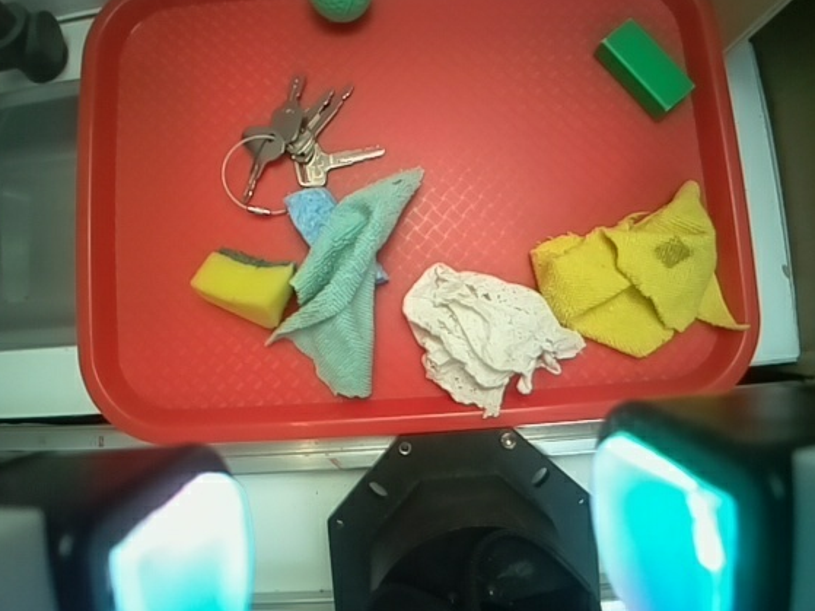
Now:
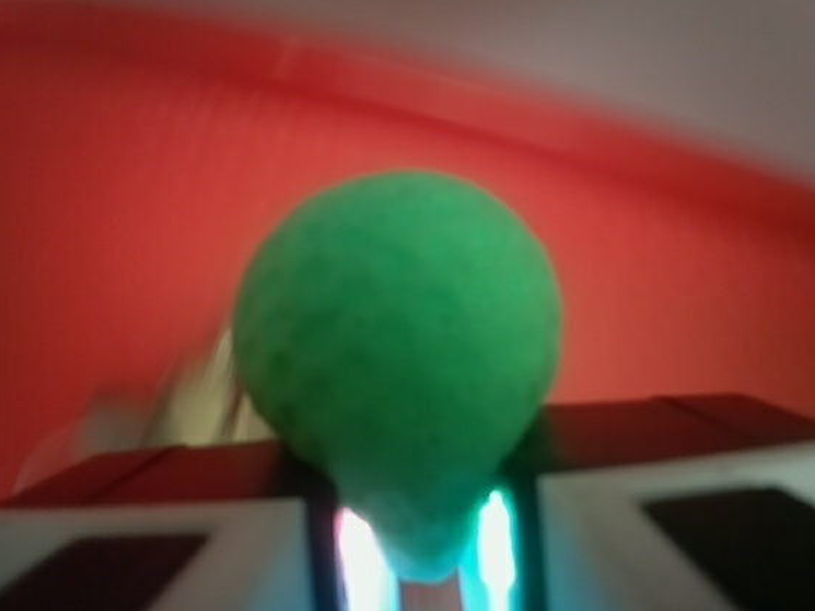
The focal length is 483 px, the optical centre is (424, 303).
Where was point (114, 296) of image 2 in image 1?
[267, 67]
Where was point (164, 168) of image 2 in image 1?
[276, 14]
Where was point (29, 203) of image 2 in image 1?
[224, 39]
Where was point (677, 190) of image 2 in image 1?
out of view
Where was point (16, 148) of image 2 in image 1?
[213, 19]
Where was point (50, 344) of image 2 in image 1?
[245, 89]
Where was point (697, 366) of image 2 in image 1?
[538, 54]
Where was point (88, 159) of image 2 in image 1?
[245, 17]
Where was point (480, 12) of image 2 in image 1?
out of view
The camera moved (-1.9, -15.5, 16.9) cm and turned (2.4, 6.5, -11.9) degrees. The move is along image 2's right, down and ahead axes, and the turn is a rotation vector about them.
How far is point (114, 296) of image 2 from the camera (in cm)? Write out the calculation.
Match in image 1: (267, 67)
Lens distortion: too large to triangulate
Estimated depth ≈ 12.2 cm
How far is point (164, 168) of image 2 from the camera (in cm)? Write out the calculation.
Match in image 1: (276, 14)
Lens distortion: too large to triangulate
Estimated depth ≈ 12.6 cm
